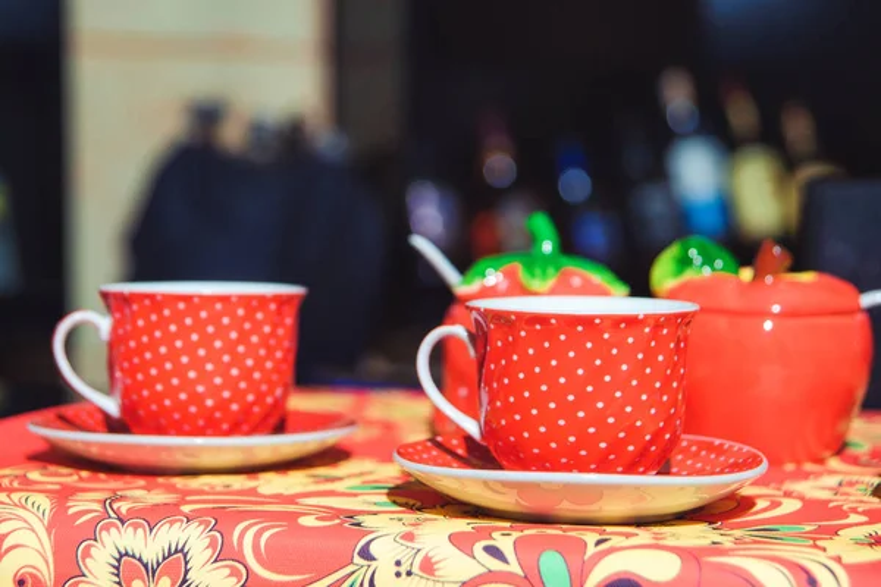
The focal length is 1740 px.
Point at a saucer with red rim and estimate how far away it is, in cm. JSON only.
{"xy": [585, 490], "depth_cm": 66.3}
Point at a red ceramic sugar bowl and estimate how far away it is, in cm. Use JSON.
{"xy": [770, 349], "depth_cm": 80.0}
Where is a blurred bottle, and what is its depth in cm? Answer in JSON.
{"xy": [693, 159], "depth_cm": 221.8}
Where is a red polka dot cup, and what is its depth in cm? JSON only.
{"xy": [573, 380], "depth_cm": 70.0}
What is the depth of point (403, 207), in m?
2.43
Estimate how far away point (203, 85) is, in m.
2.64
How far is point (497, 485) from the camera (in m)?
0.67
